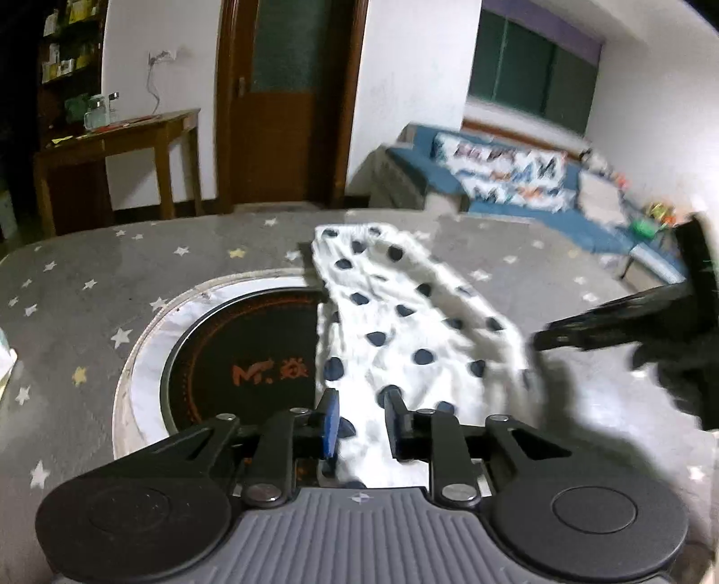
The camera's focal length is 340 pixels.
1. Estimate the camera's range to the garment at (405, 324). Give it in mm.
318 millimetres
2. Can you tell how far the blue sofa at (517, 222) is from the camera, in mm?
655 millimetres
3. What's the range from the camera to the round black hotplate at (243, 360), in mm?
276 millimetres
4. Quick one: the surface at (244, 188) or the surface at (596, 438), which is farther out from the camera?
the surface at (244, 188)
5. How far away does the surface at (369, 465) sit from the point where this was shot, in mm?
194 millimetres
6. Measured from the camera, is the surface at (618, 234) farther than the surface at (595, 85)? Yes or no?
no
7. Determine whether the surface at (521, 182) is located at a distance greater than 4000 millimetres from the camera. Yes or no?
no
